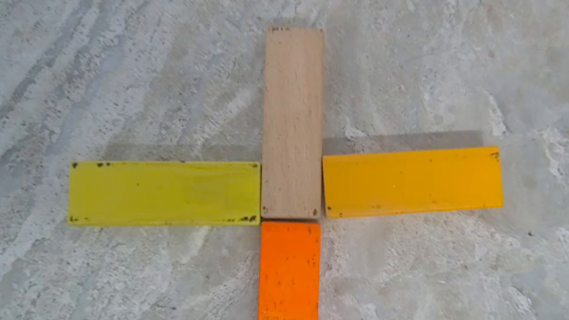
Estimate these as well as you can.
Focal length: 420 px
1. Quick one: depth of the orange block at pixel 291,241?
201mm
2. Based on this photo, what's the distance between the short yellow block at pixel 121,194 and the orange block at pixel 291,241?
82mm
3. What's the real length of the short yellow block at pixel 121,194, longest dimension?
87mm
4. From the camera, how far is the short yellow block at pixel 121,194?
196mm
